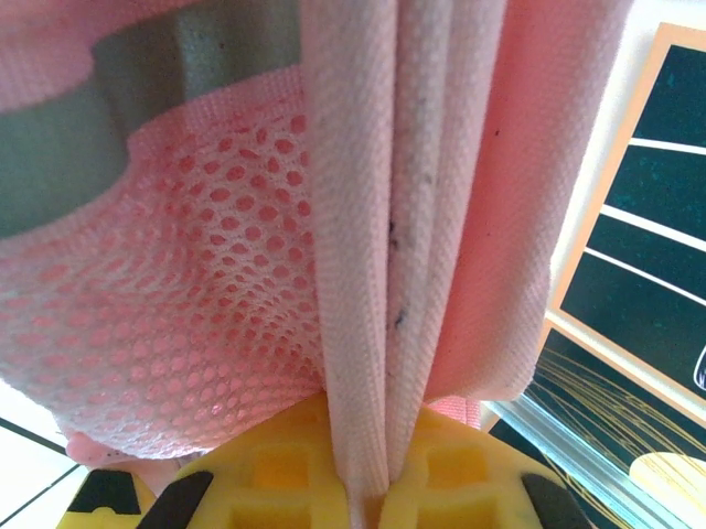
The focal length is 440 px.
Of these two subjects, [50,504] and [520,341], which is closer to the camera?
[520,341]

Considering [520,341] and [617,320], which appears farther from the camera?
[617,320]

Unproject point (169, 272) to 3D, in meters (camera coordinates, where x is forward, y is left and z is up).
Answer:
(0.084, 0.035, -0.001)

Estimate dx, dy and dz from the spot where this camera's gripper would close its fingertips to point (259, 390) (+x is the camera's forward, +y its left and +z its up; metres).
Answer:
(0.003, 0.022, 0.007)

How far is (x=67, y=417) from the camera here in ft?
0.26

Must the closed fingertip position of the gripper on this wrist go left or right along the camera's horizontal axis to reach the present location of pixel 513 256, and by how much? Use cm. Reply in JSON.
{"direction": "right", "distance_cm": 2.9}

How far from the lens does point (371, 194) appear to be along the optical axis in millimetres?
53

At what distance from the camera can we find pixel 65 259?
7.1cm

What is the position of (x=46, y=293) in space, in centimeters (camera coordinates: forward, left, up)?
(7.0, 4.9, -0.4)

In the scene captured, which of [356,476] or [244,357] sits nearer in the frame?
[356,476]

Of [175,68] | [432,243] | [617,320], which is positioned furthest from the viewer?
[617,320]

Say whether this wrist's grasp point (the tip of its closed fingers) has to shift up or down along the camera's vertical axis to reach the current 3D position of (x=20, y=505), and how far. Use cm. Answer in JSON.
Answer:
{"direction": "down", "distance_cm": 11.1}

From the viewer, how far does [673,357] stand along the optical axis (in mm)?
428

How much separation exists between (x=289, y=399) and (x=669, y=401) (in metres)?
0.53

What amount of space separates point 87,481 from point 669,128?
0.40 meters

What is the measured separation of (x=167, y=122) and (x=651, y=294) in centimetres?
45.1

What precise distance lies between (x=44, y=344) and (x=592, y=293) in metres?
0.49

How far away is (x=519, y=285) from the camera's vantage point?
8.2cm

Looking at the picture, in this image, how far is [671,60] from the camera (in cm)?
28.1

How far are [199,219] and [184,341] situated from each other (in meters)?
0.03

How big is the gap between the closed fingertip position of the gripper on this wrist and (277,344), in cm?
2.5

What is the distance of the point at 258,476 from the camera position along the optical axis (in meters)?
0.07

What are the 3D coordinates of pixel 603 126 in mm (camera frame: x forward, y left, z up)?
(339, -198, 111)

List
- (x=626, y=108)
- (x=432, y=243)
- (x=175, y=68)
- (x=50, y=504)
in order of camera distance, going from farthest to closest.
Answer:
1. (x=626, y=108)
2. (x=50, y=504)
3. (x=175, y=68)
4. (x=432, y=243)

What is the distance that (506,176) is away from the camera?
0.07 meters

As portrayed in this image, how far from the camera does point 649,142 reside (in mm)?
322
